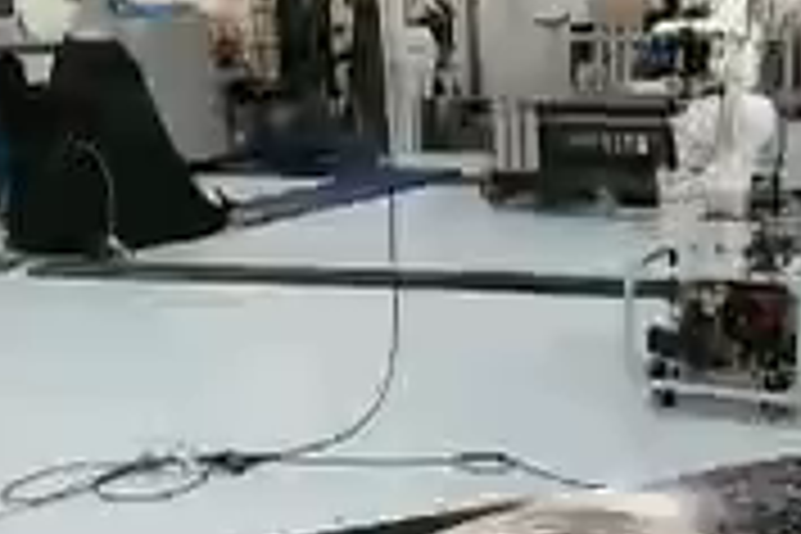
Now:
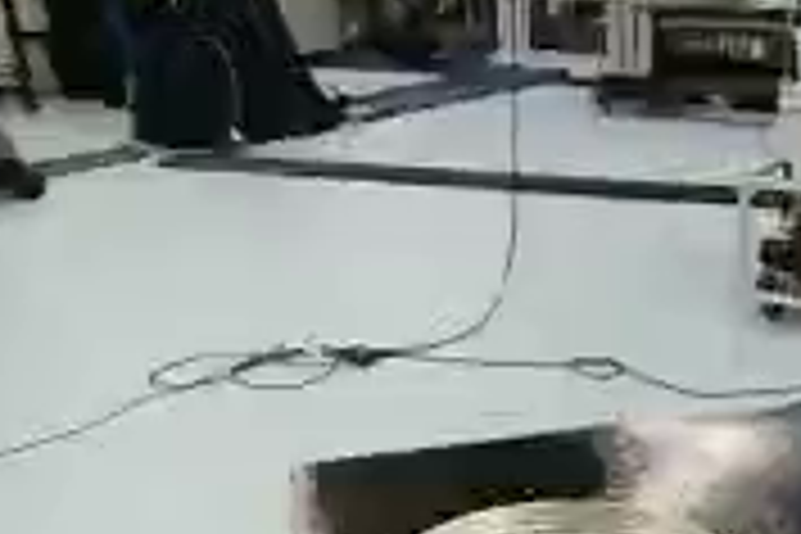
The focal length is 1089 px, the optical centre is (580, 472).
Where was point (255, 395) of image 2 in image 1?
[118, 507]
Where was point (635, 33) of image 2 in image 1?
[521, 131]
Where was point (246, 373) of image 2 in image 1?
[109, 484]
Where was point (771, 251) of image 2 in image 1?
[659, 339]
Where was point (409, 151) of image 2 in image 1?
[294, 252]
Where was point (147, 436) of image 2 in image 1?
out of view
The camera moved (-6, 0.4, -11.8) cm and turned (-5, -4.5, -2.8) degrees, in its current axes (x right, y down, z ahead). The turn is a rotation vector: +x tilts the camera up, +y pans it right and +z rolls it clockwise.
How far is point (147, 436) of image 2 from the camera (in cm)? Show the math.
Match in image 1: out of view, so can't triangulate
Depth ≈ 244.2 cm
